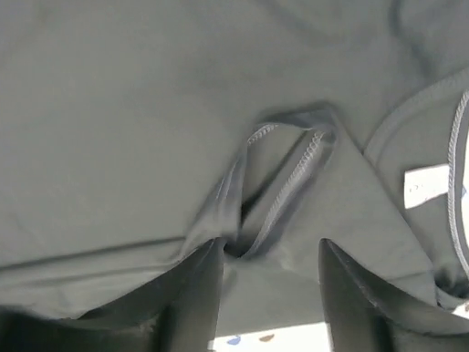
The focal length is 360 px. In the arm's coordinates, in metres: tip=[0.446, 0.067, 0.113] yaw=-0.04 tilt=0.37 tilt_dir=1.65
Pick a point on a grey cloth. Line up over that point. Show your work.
Grey cloth: pixel (122, 91)
Where the gripper would land: (278, 155)
Offset right in the image ≈ -0.096 m
Offset up in the image ≈ 0.042 m
Image right, in the arm's axes = (cos(yaw), sin(yaw)) = (cos(-0.04), sin(-0.04)) = (0.999, -0.040)
Image up, in the arm's axes = (-sin(yaw), cos(yaw)) = (0.040, 0.999)
Move = offset right * image right + offset up * image up = -0.096 * (0.999, -0.040) + 0.042 * (0.040, 0.999) = (-0.094, 0.046) m
Target = tip + move = (0.446, 0.067) + (-0.094, 0.046) = (0.352, 0.113) m
Length of the move = sqrt((-0.094)^2 + 0.046^2) = 0.105 m
Lined up before moving (within 0.02 m)? 0.105 >= 0.02, so no
